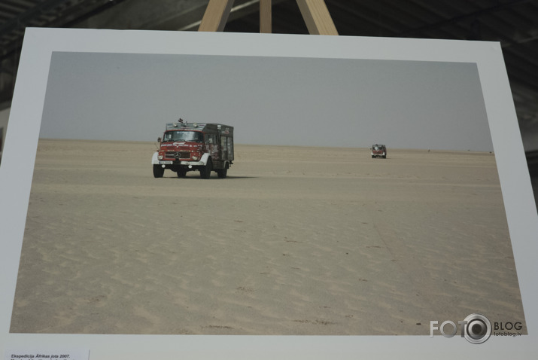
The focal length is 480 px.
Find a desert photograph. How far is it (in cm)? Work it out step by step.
Location: (265, 203)
Edge pixels: (28, 203), (499, 199)
Apparent size = √((499 - 28)² + (203 - 199)²) = 471 px
Physical size ≈ 59.0 cm
Distance = focal length · physical size / apparent size = 480 · 59.0 / 471 = 60.1 cm
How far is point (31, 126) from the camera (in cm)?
61.7
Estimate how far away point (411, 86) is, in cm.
67.1
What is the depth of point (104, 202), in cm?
60.2
